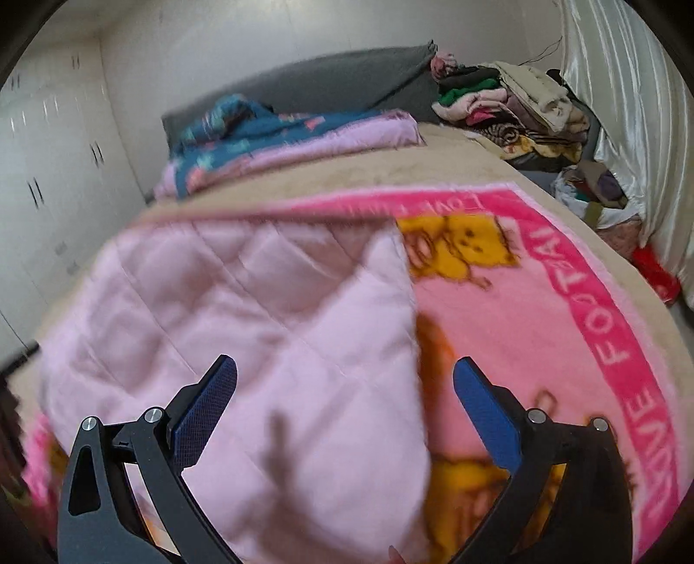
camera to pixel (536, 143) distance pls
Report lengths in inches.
40.4 inches.
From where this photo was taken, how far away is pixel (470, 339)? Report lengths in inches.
9.7 inches.
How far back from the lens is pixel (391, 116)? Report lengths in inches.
39.9 inches.
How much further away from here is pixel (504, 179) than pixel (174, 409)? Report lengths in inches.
20.1 inches.
